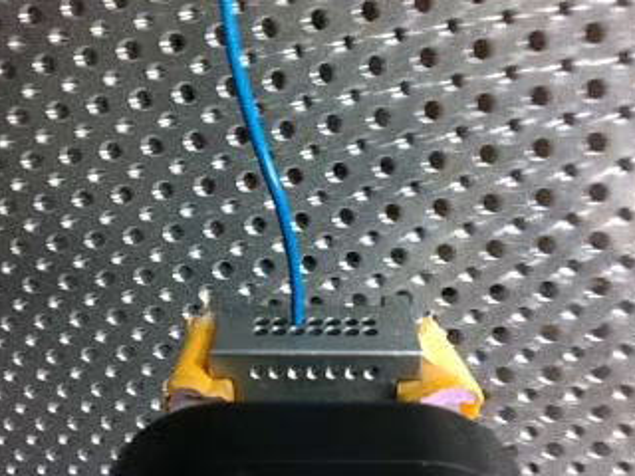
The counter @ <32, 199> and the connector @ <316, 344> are 20.9 cm apart.
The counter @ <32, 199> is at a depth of 28.0 cm.
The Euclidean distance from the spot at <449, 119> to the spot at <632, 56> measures 6.8 cm.
